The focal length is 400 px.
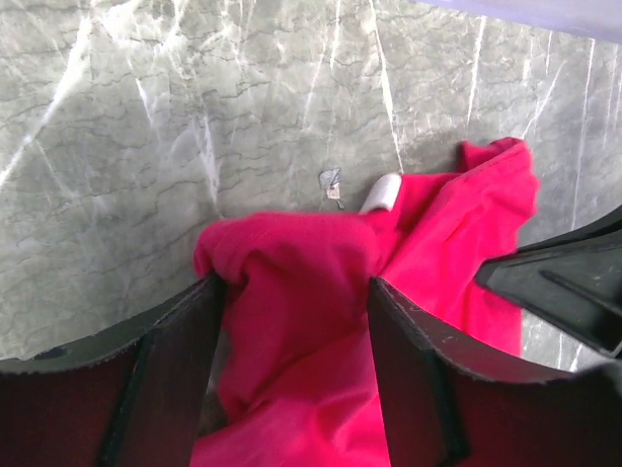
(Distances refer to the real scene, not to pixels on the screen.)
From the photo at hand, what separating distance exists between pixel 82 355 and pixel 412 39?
8.11 inches

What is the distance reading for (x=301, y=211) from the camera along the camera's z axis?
17.5 centimetres

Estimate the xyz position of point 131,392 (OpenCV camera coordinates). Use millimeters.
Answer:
(-36, 32, 79)

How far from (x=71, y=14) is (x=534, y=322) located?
0.325 meters

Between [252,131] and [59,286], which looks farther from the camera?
[252,131]

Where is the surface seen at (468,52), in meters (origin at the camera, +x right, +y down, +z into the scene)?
(0.092, -0.106, 0.232)

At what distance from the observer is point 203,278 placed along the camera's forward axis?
141 millimetres

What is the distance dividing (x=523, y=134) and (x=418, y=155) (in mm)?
106

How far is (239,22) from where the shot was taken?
154 millimetres

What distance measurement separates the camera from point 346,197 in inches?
7.43

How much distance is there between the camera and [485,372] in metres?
0.063

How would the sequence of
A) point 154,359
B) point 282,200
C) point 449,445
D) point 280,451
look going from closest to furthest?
point 449,445 < point 154,359 < point 280,451 < point 282,200

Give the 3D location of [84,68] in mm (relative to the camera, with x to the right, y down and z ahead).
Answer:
(-73, -53, 127)

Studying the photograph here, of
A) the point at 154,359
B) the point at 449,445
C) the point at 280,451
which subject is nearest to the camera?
the point at 449,445

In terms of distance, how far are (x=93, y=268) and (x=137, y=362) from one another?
6.3 centimetres

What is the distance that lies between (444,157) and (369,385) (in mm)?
135

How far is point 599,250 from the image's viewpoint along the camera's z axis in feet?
0.682

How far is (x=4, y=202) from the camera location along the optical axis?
4.61 inches

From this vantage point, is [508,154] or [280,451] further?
[508,154]

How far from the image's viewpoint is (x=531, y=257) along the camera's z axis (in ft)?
0.722

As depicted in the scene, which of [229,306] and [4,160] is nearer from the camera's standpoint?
[4,160]

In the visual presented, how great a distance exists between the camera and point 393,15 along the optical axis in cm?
19.8

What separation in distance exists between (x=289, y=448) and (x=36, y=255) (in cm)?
11.2
